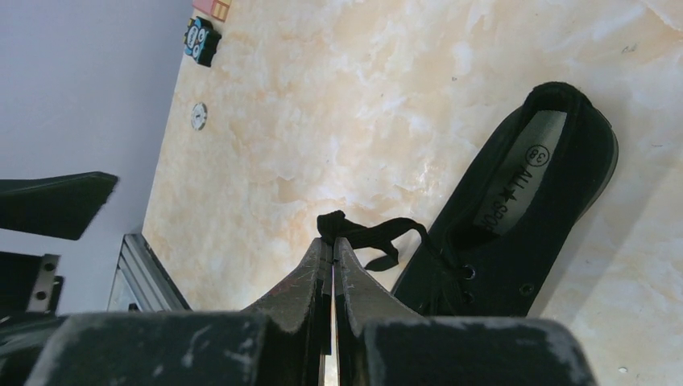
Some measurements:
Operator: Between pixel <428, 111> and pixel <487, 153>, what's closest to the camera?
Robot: pixel <487, 153>
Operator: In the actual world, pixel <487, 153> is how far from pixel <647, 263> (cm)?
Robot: approx. 10.2 centimeters
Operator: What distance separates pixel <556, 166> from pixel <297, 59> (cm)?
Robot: approx. 28.8 centimeters
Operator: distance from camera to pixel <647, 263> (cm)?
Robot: approx. 18.5 centimeters
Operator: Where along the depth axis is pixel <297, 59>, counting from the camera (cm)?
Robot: approx. 37.1 centimeters
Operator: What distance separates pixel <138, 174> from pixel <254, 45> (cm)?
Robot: approx. 37.2 centimeters
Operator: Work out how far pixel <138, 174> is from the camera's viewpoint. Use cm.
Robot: approx. 63.8 centimeters
